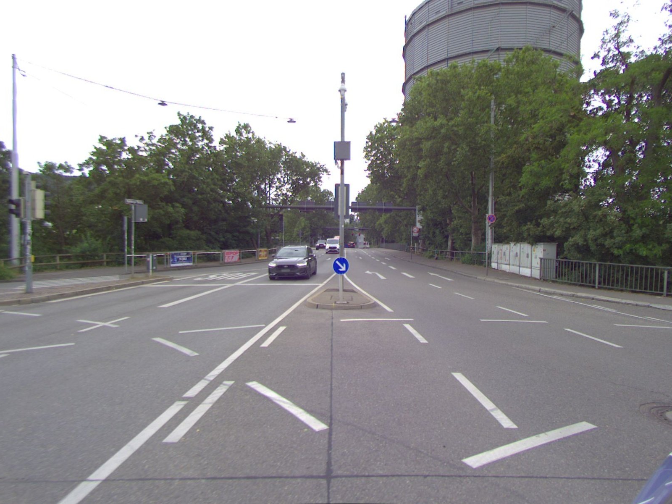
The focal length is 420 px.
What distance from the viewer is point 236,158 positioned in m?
40.4

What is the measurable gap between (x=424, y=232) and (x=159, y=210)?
25731 millimetres

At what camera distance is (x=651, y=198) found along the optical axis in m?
15.1

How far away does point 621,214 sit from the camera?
1500 cm

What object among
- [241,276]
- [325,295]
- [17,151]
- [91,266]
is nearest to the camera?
[325,295]

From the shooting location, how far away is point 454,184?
29033 millimetres

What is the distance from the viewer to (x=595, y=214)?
16096mm

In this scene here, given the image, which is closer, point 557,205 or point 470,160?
point 557,205

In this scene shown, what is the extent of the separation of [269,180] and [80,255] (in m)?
26.7

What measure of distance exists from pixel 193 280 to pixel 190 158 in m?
21.1

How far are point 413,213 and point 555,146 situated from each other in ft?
103

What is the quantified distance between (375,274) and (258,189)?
30964 mm

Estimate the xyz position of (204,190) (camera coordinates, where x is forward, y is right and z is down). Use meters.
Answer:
(34.42, -10.72, -4.81)

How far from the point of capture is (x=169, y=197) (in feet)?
115

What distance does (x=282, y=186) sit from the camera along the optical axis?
173ft

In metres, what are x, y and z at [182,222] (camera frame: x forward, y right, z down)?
(37.23, -13.49, -2.51)

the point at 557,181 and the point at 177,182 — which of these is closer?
the point at 557,181

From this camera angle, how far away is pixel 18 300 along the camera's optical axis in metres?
11.5

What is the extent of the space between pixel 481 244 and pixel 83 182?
27619mm

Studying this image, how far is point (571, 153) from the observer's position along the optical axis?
55.0 ft

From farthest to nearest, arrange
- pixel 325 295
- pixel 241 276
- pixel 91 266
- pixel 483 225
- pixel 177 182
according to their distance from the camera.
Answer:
pixel 177 182 > pixel 483 225 > pixel 91 266 > pixel 241 276 > pixel 325 295

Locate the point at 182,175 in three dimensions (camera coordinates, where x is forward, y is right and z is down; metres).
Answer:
(32.93, -12.03, -5.79)

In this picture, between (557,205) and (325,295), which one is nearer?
(325,295)
